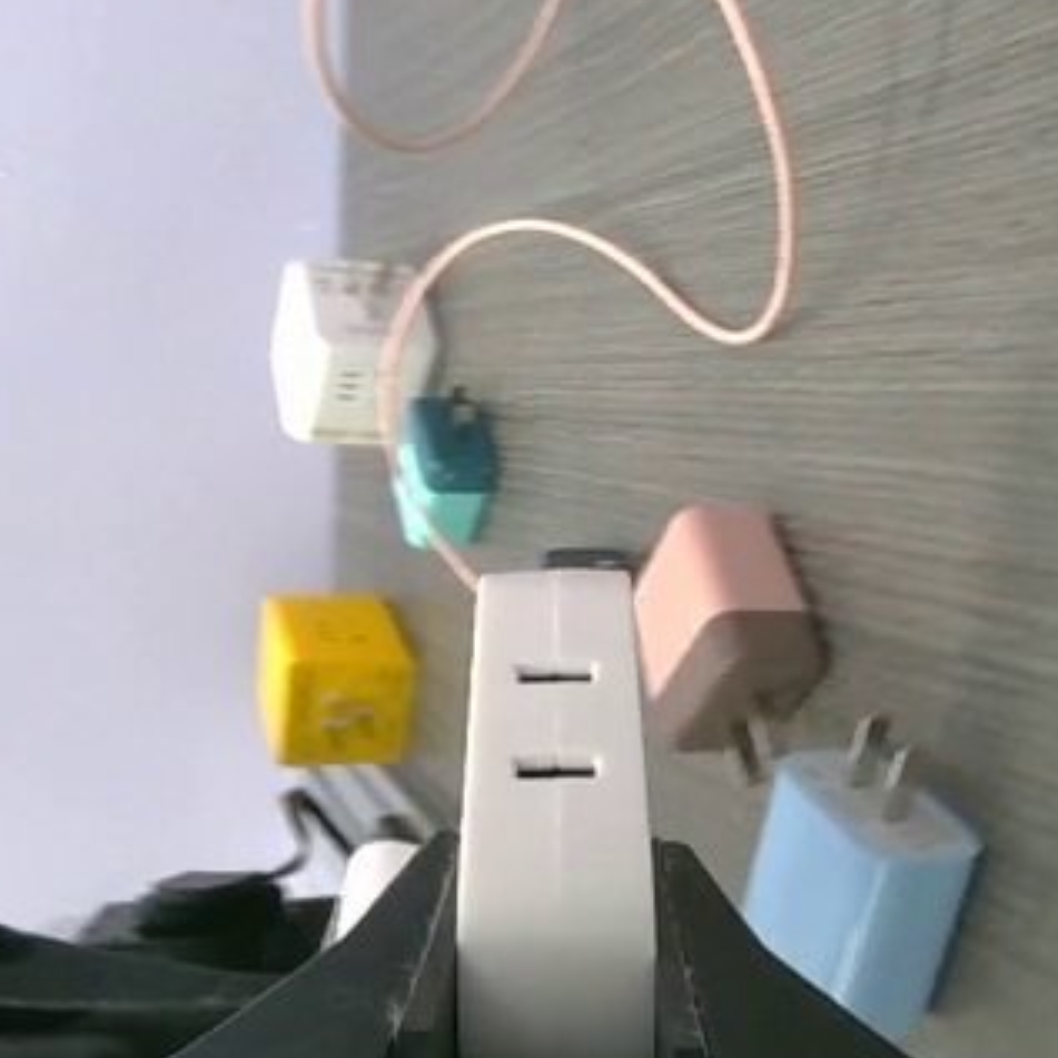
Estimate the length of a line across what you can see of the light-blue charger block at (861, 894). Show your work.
Physical size ≈ 4.2 cm
Edge pixels: (754, 861), (955, 923)
Size in the image = √((955 - 754)² + (923 - 861)²) = 210 px
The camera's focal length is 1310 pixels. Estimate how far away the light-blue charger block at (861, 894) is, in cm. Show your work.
Distance = focal length · physical size / size in the image = 1310 · 4.2 / 210 = 26.2 cm
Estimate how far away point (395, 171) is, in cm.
60.4
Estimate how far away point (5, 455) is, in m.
0.704
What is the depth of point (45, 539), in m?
0.722
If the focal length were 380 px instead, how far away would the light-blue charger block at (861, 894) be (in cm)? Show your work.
Distance = focal length · physical size / size in the image = 380 · 4.2 / 210 = 7.6 cm
